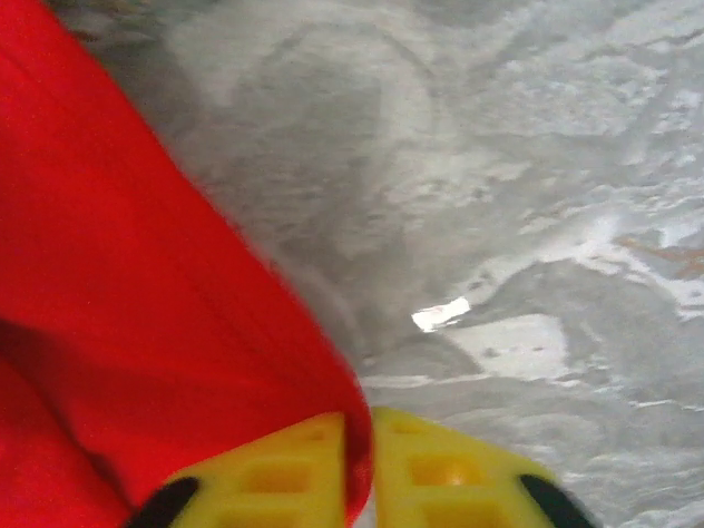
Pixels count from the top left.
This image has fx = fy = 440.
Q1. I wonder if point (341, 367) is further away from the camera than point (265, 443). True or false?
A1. True.

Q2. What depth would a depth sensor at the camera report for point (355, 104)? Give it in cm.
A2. Depth: 9 centimetres.

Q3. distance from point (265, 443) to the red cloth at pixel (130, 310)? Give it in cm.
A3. Just about 4 centimetres.

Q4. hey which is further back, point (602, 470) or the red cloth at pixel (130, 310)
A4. That's point (602, 470).

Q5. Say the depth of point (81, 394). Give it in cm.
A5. 10 centimetres from the camera.

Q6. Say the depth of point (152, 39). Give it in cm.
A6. I'd say 8 centimetres.

